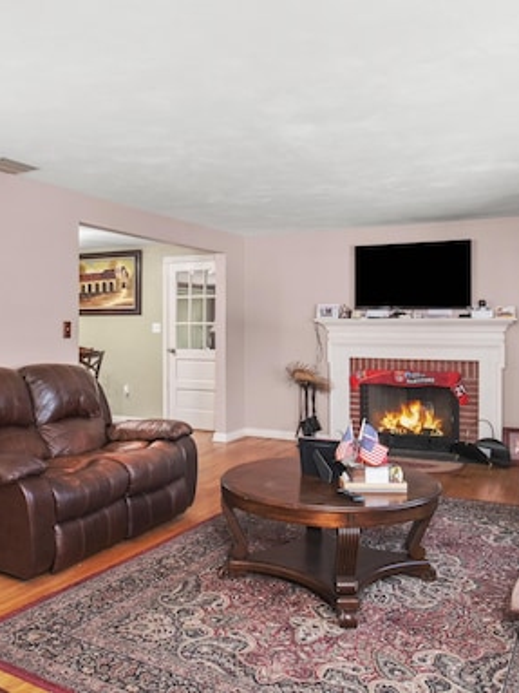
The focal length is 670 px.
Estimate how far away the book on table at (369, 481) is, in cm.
309.0
